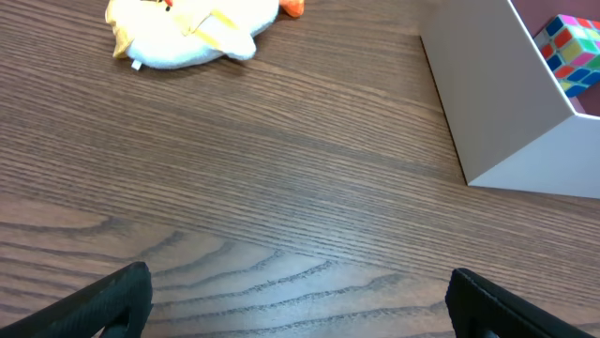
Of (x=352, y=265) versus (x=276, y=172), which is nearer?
(x=352, y=265)

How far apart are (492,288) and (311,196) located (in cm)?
13.9

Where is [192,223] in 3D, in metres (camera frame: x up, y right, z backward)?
(-0.032, -0.065, -0.182)

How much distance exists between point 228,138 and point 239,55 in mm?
66

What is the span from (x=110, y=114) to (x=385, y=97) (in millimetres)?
220

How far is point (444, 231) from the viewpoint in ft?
0.72

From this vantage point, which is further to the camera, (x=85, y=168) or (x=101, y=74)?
(x=101, y=74)

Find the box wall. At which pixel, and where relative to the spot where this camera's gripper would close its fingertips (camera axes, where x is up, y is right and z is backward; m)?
[496,103], offset (0.083, 0.146, -0.130)

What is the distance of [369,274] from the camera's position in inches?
7.49

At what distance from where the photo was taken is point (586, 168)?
8.91 inches

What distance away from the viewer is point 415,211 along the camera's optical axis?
0.22 metres

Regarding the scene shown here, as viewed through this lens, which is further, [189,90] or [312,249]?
[189,90]

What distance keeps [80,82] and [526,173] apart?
0.34 meters

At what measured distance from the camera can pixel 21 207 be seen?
165mm

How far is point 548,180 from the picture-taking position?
244 mm

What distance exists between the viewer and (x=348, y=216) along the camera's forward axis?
0.21 metres

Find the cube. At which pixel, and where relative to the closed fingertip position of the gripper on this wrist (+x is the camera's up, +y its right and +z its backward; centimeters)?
(570, 52), offset (15.0, 26.7, -20.3)

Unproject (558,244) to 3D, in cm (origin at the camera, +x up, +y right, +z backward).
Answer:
(-5.8, 20.0, -23.5)

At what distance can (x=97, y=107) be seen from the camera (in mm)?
206

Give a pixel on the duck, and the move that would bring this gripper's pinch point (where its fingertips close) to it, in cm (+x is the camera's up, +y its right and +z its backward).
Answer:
[187,34], offset (13.0, -8.0, -12.0)
